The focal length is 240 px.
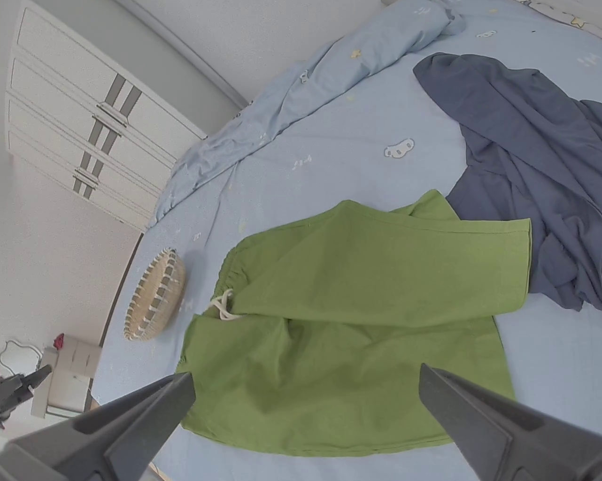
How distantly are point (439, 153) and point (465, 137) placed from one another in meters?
0.044

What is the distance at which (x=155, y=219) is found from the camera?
3.998ft

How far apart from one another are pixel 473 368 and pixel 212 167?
3.163 feet

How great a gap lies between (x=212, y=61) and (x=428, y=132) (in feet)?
5.522

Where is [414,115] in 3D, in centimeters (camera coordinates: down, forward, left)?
(-22.4, 38.3, -20.1)

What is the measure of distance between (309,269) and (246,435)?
9.10 inches

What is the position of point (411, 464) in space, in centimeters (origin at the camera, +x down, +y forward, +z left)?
(20.1, 15.5, -10.1)

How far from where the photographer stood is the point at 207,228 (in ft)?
2.232

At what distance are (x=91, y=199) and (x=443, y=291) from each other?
2689 millimetres

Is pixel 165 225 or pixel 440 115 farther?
pixel 165 225

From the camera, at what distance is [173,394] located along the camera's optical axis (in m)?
0.068

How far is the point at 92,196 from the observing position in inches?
71.47

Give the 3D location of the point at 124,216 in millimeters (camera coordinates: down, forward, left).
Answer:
(-256, 2042, 1713)

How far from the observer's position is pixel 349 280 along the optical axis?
28.3cm

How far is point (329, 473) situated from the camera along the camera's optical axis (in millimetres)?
189

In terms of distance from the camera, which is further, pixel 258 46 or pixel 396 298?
pixel 258 46

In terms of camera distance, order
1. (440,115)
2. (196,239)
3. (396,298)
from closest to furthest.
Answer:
1. (396,298)
2. (440,115)
3. (196,239)

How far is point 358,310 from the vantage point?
0.248 m

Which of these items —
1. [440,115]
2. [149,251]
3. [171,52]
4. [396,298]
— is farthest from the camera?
[171,52]

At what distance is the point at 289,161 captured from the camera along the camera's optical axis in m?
0.571

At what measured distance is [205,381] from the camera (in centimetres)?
33.7

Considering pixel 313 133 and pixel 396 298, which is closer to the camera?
pixel 396 298

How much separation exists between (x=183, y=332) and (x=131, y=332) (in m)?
0.215
